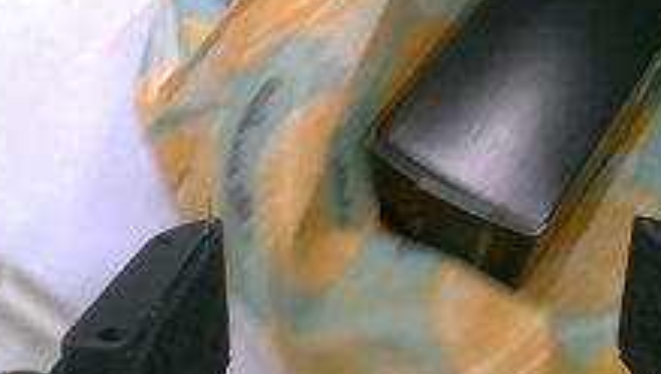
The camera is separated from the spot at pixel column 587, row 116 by 0.160m.
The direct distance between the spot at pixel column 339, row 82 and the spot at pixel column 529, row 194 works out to 0.051m.
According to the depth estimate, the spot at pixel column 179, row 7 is 0.224m from the camera.
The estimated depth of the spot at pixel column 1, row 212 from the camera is 0.230m.
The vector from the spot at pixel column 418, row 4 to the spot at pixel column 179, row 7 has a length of 0.092m.
